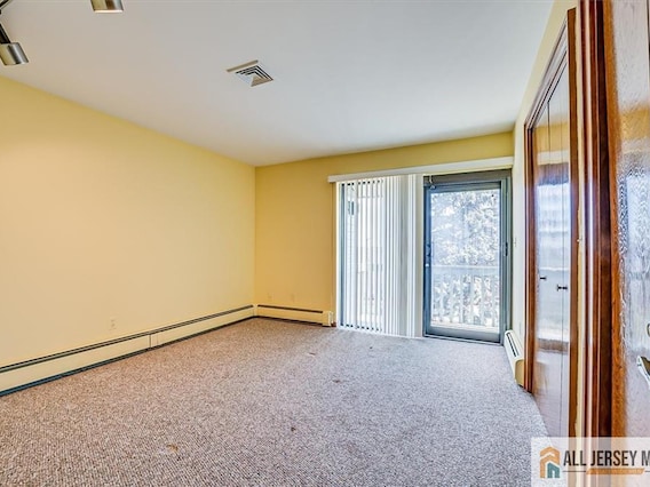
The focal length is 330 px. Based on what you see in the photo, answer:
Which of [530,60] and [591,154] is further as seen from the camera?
[530,60]

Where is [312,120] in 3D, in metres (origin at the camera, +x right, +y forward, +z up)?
(-0.13, 3.28, 1.24)

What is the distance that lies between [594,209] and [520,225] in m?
2.15

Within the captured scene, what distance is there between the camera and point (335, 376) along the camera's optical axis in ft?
9.29

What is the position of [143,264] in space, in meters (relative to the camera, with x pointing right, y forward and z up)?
(-1.97, 3.44, -0.23)

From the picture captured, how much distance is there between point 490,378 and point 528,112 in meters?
2.18

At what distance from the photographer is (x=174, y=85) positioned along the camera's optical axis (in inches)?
98.6

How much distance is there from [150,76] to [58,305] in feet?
6.78

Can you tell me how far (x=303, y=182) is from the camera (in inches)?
188

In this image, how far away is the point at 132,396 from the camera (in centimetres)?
237

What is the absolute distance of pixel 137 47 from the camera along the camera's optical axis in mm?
2018

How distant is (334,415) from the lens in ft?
7.13

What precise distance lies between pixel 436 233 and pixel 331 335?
1.85 m

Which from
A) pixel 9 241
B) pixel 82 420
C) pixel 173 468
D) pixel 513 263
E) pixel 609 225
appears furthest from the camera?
pixel 513 263

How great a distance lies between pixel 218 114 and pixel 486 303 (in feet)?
12.0

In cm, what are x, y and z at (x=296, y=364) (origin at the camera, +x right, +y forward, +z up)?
(-27, 310, -115)

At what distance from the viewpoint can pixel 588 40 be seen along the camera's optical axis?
1150mm

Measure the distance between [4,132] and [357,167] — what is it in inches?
139

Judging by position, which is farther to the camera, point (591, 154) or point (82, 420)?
point (82, 420)

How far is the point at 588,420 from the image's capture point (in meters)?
1.12

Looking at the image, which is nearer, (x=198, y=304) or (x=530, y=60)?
(x=530, y=60)

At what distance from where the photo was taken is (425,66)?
2338 millimetres

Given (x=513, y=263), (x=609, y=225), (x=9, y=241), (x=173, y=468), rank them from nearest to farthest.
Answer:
(x=609, y=225) < (x=173, y=468) < (x=9, y=241) < (x=513, y=263)
